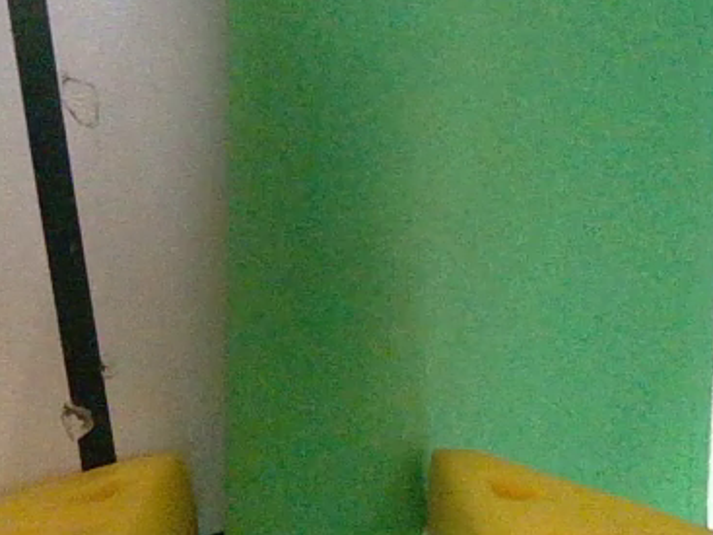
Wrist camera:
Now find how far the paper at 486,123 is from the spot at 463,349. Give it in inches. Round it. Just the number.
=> 1
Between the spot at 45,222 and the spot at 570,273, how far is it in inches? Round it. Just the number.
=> 3
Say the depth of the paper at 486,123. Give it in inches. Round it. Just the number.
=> 4
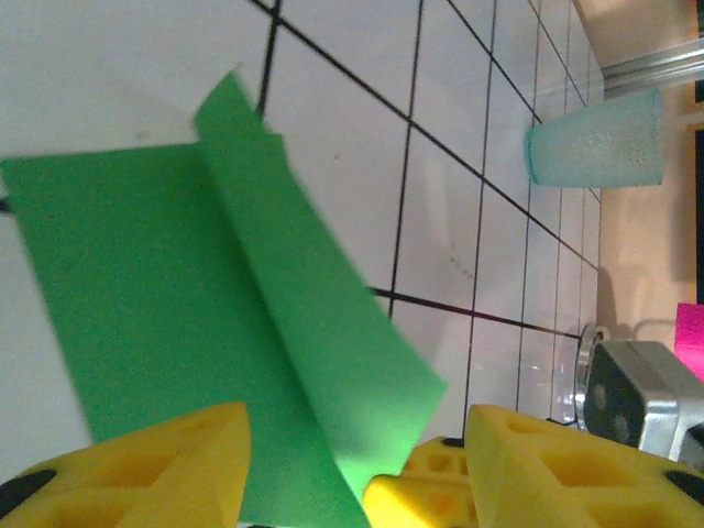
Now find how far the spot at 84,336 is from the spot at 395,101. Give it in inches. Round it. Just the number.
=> 7
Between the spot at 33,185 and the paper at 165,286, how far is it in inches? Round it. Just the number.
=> 2
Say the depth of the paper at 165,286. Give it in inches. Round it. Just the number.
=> 5
